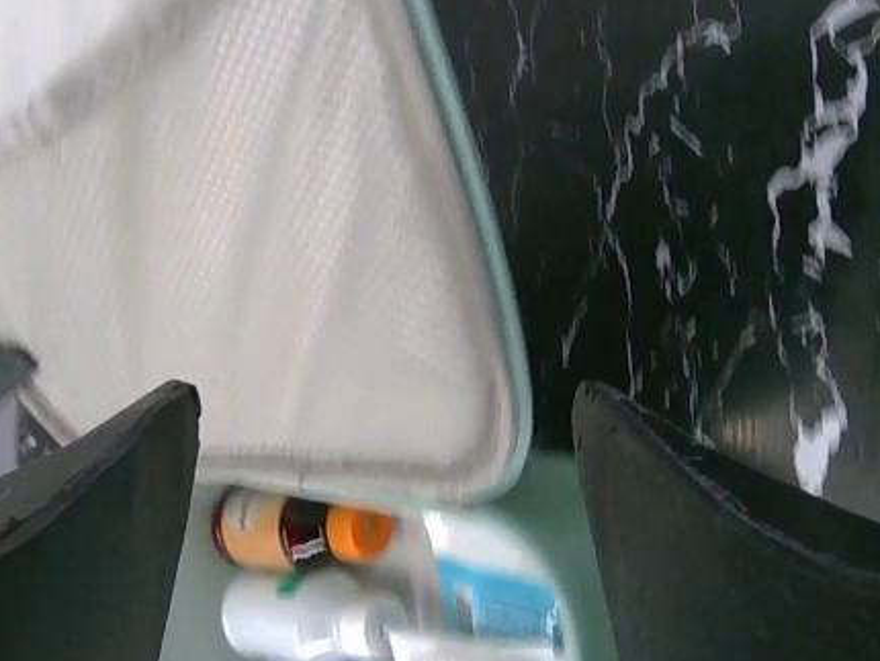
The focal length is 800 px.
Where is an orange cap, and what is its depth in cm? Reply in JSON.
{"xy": [361, 535], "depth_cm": 36.4}
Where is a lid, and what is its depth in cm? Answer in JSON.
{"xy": [119, 74], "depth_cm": 23.4}
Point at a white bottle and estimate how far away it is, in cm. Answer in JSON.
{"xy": [312, 621], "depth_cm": 37.5}
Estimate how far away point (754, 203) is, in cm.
27.4
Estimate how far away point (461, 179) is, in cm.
19.9
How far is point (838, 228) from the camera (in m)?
0.26
